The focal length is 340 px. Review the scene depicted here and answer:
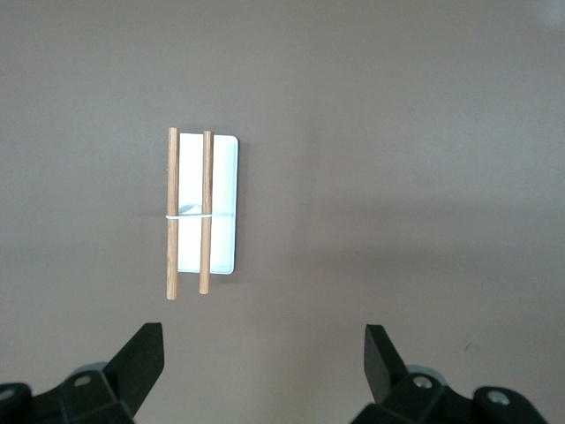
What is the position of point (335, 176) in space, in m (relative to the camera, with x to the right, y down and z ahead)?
(0.089, -0.070, 0.602)

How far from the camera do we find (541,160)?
0.606 meters

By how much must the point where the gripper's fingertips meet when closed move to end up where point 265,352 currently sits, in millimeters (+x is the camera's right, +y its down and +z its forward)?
(-27, 194, 474)

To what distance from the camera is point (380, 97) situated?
1.925 ft

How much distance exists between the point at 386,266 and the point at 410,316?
0.356 ft

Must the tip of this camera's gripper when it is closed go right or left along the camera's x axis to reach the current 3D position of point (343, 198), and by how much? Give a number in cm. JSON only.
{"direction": "right", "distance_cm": 11.4}

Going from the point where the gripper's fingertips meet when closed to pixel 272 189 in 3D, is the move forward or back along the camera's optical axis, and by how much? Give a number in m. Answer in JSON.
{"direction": "forward", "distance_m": 0.438}

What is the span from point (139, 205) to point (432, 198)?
0.520 meters

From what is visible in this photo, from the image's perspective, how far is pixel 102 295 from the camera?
2.031 feet

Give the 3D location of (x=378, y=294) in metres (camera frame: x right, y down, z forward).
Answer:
(0.171, 0.145, 0.629)

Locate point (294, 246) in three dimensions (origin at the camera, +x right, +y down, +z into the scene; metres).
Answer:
(0.016, 0.054, 0.615)

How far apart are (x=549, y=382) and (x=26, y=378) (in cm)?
99.4

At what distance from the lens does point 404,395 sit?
0.325 ft

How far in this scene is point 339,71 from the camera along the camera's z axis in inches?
22.85

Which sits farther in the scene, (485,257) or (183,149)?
(485,257)

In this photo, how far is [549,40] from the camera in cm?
58.1

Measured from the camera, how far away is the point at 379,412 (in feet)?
0.279

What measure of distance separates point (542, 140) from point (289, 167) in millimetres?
452

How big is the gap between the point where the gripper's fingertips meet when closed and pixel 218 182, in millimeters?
456

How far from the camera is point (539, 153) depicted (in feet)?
1.982

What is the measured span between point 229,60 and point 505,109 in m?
0.485

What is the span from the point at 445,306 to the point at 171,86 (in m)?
0.629

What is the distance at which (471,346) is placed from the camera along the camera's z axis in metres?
0.646

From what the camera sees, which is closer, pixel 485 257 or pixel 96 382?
pixel 96 382
